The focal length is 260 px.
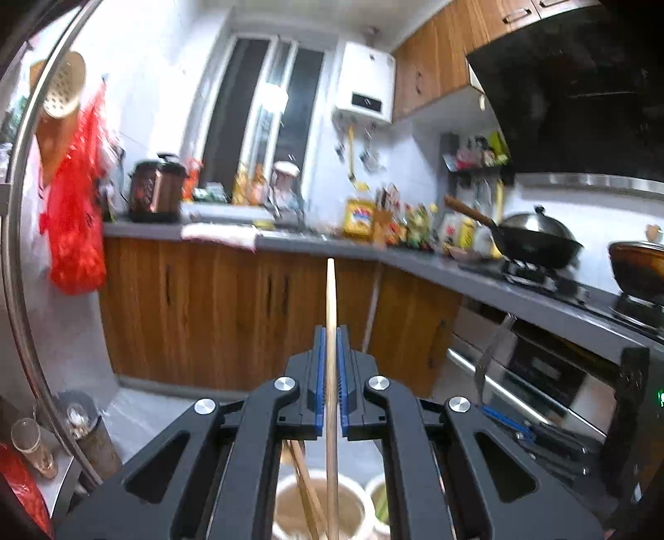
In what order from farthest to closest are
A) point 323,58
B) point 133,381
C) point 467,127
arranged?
1. point 323,58
2. point 467,127
3. point 133,381

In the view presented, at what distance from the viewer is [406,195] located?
4.351 ft

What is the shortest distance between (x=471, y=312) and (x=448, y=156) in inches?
40.70

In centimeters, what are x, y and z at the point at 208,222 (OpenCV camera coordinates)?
(-60.9, -25.1, 117.0)

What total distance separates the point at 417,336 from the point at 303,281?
1.524 ft

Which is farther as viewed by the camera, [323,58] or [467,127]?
[323,58]

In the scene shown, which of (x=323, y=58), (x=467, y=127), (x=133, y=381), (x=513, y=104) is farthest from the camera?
(x=323, y=58)

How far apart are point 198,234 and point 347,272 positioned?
0.582 metres

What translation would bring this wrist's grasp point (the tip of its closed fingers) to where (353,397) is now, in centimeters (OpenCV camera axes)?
(0.8, 0.7, -5.3)

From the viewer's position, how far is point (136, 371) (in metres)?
0.854

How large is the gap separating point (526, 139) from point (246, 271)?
1.230m

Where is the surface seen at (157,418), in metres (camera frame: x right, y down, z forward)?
(-0.738, 0.625, 0.778)

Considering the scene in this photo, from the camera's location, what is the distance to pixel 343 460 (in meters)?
0.817

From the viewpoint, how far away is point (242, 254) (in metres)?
0.886

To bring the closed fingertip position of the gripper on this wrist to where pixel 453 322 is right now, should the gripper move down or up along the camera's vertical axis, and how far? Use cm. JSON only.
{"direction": "down", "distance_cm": 9.4}

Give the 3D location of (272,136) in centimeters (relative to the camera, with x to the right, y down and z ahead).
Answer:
(-36.5, -88.0, 145.4)

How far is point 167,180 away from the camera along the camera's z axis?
86.2 centimetres

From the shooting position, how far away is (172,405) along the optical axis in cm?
88.5

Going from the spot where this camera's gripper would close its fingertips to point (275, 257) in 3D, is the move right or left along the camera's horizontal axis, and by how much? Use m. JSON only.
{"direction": "left", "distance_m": 0.196}

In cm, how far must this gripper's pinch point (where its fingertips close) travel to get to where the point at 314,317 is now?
89.9

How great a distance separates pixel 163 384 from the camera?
2.959ft

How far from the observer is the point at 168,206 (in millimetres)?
913

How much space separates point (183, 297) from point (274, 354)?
0.436m

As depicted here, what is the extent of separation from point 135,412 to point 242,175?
1.366 metres

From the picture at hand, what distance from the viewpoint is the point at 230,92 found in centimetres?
129.6

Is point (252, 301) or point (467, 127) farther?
point (467, 127)

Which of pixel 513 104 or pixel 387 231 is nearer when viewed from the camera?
pixel 513 104
